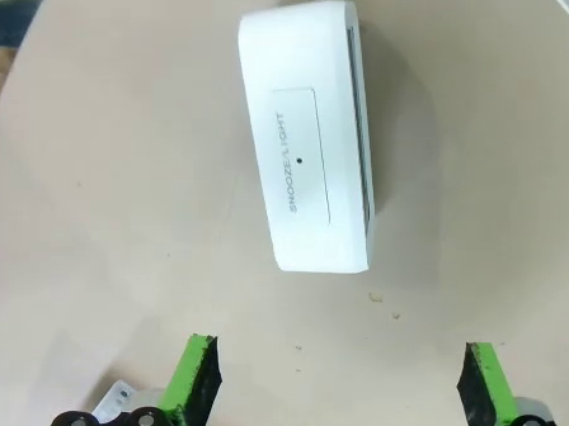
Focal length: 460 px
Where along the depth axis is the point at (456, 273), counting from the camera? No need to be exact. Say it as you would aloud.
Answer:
Eleven inches.
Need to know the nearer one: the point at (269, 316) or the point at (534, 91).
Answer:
The point at (534, 91).
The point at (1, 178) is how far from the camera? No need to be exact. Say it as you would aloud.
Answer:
Thirteen inches.
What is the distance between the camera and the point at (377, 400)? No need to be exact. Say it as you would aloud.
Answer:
Fourteen inches.
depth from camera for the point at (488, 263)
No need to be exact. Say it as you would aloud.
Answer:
Eleven inches.
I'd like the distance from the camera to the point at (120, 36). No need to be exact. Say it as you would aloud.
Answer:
Ten inches.
